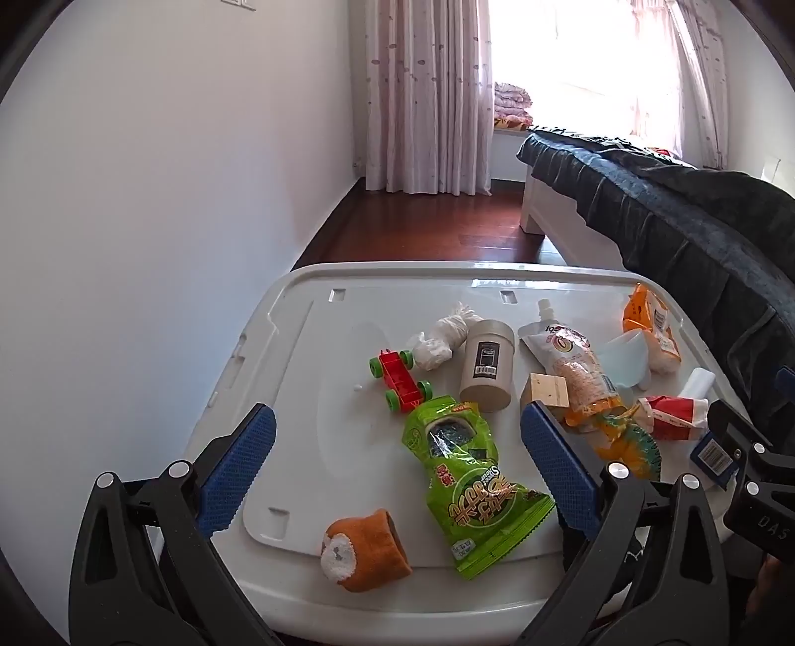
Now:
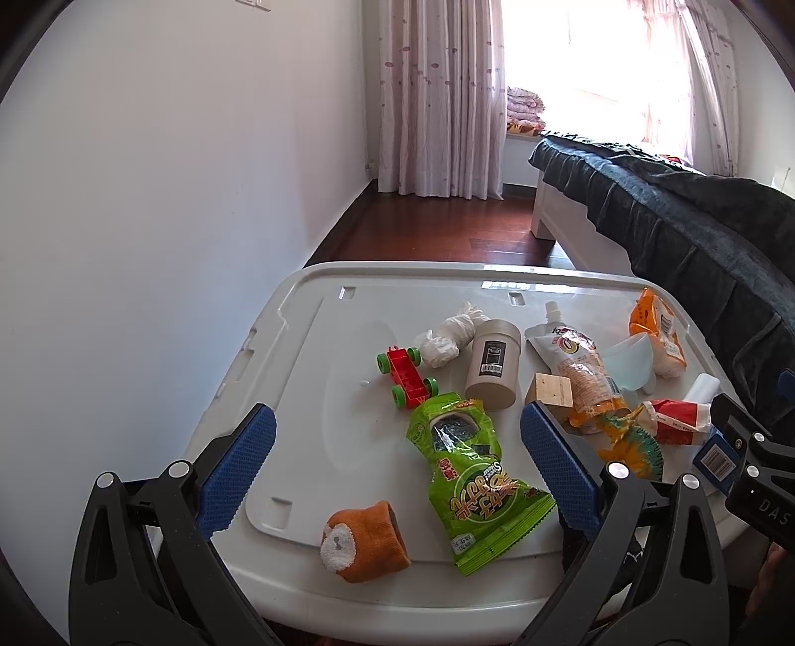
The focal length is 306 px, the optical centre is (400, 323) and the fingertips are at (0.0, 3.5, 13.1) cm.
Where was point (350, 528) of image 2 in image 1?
[349, 538]
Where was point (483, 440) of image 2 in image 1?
[479, 443]
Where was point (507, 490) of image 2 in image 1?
[505, 494]
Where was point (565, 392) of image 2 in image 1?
[560, 392]
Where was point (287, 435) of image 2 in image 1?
[283, 441]
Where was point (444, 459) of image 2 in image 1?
[441, 466]
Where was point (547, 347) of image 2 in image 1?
[541, 346]
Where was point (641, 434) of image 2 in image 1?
[638, 432]
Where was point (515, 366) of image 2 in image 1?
[509, 367]
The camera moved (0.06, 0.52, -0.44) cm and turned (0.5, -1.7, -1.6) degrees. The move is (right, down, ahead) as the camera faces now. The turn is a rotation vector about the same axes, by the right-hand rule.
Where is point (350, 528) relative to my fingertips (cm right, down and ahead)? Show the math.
Same point in image 1: (349, 538)
Lens distortion: too large to triangulate
Depth ≈ 14.5 cm
Right of the camera ≈ -2.9 cm
Down from the camera ≈ 11.8 cm
From the fingertips = (right, down, depth) − fingertips = (-2.9, 11.8, 14.5) − (0.0, 3.5, 13.1) = (-2.9, 8.3, 1.4) cm
If I closed now, would that point be between the fingertips? no
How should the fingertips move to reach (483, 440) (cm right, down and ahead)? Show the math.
Same point in image 1: (479, 443)
Lens distortion: small
Corrected for the turn = (479, 443) rotated by (-0.5, 1.7, 1.6) degrees = (486, 449)
Disparity in y = 449 − 440 = 9 px, too small to triangulate
Depth ≈ 19.7 cm
Right of the camera ≈ 5.7 cm
Down from the camera ≈ 8.1 cm
From the fingertips = (right, down, depth) − fingertips = (5.7, 8.1, 19.7) − (0.0, 3.5, 13.1) = (5.7, 4.6, 6.6) cm
If I closed now, would that point be between the fingertips? no
